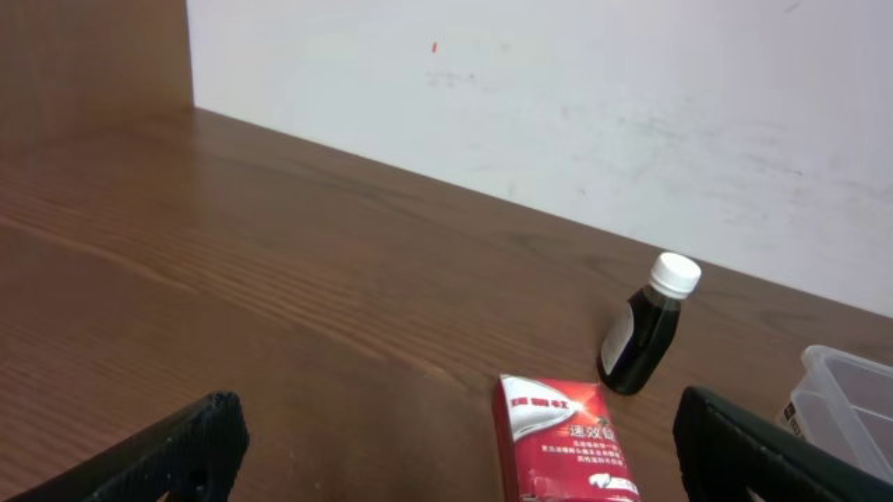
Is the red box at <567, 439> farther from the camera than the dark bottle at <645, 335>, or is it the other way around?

dark bottle

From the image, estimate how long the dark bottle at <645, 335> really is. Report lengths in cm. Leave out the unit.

11.6

